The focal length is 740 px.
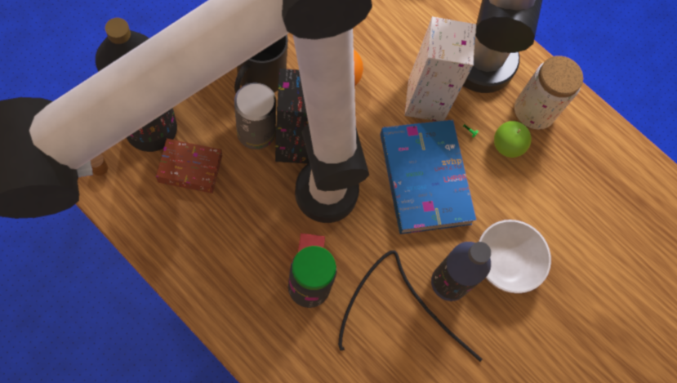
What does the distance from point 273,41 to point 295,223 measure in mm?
588

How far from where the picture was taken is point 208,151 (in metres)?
1.223

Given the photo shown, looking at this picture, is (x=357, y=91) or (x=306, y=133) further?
(x=357, y=91)

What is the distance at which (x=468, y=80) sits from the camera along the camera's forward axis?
1.315 meters

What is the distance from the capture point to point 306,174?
121.9 cm

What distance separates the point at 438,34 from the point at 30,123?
66.5 cm

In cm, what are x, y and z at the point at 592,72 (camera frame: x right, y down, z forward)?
(78.6, -36.9, 229.3)

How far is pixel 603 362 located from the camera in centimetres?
119.2

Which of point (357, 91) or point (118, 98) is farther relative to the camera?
point (357, 91)

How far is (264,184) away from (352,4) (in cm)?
63.3

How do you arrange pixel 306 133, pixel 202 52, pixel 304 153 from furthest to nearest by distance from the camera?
1. pixel 304 153
2. pixel 306 133
3. pixel 202 52

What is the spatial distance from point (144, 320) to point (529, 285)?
108.9 centimetres

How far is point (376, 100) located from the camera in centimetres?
131.7

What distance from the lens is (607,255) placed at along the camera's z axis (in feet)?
4.123

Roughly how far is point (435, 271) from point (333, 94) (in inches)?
18.03

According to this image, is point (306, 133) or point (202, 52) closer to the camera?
point (202, 52)

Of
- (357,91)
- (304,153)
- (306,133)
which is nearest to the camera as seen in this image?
(306,133)

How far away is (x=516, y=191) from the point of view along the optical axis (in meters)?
1.281

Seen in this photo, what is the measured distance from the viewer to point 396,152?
49.42 inches

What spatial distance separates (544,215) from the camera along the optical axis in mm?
1271

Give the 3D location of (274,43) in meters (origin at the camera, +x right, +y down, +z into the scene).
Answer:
(-0.110, -0.256, 1.283)

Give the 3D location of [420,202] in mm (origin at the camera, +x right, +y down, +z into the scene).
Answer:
(137, 19, 1228)

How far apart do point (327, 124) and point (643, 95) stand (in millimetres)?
1687
